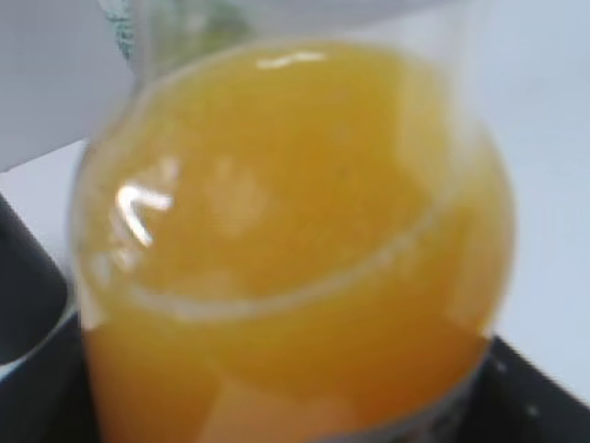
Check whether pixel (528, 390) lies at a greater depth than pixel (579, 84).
no
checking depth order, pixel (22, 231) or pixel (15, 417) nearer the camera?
pixel (15, 417)
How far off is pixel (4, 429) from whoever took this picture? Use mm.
77 mm
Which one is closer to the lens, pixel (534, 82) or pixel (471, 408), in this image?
pixel (471, 408)
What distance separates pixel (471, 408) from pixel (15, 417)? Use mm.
58 mm
